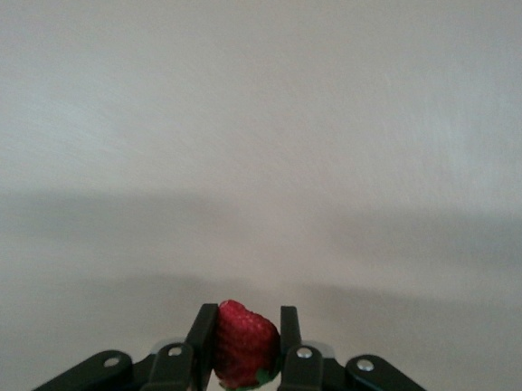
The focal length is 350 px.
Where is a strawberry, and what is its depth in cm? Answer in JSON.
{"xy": [246, 349], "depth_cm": 13.7}
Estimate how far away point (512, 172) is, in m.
0.22
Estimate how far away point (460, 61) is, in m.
0.21
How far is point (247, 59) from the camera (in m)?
0.22
